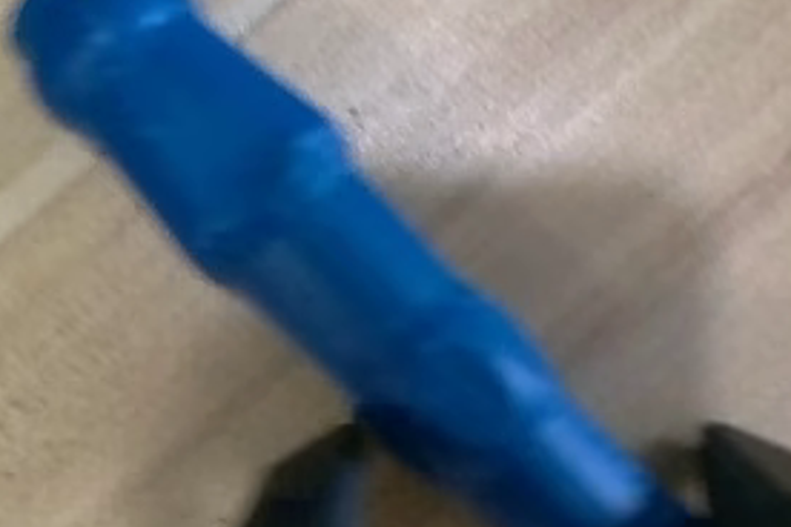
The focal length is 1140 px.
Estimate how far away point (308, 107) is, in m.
0.114
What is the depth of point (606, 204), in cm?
12.4
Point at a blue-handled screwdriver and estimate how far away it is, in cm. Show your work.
Pixel: (245, 170)
Endpoints: (330, 371), (443, 264)
Span in the image = sqrt((443 - 330)^2 + (371 - 264)^2) = 156 px
Physical span ≈ 1.6 cm
Depth = focal length * physical span / span in the image = 1140 * 1.6 / 156 = 11.7 cm
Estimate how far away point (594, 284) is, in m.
0.126
